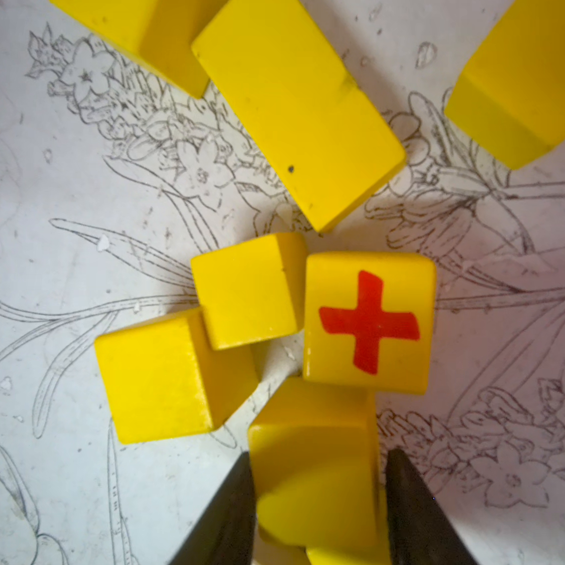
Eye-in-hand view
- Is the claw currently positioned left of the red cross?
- Yes.
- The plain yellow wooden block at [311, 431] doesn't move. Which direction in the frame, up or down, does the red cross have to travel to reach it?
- Down.
